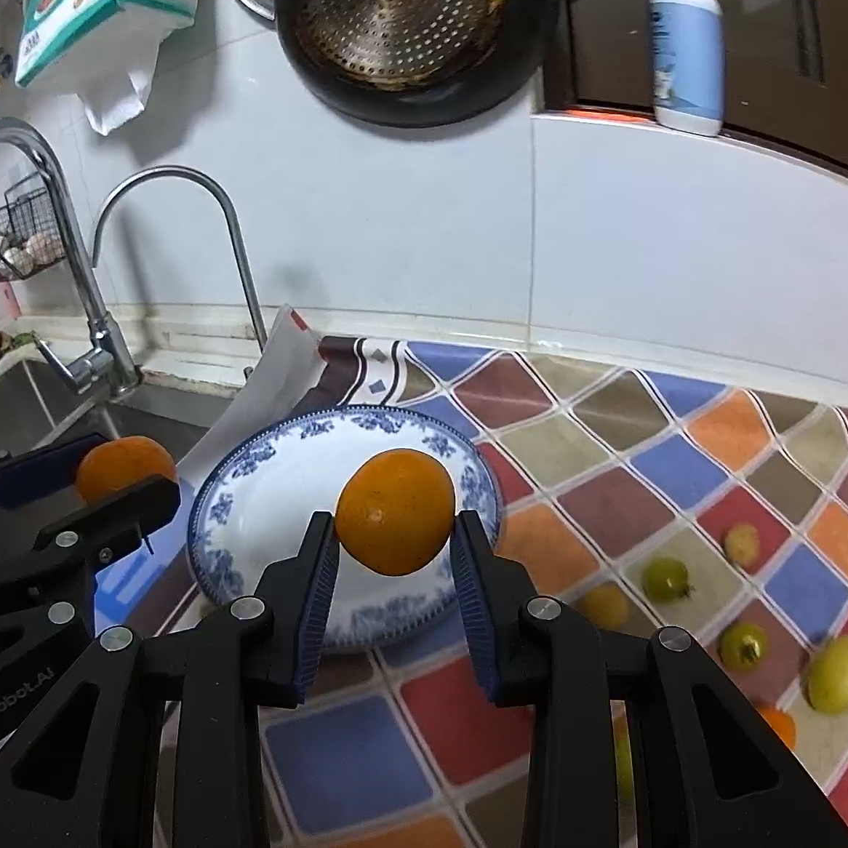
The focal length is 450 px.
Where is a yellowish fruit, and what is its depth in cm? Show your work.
Pixel: (397, 505)
Opposite edges: (364, 565), (430, 456)
Apparent span = sqrt((430 - 364)**2 + (565 - 456)**2) = 127 px
Real span ~ 3.2 cm
Distance = focal length * real span / apparent span = 450 * 3.2 / 127 = 11.3 cm
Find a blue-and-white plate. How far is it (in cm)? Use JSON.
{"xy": [256, 505], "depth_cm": 31.4}
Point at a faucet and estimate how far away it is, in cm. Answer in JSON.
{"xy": [151, 173], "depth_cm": 26.4}
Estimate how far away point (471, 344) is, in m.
0.395
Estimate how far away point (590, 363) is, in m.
0.355
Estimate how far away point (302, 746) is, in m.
0.176
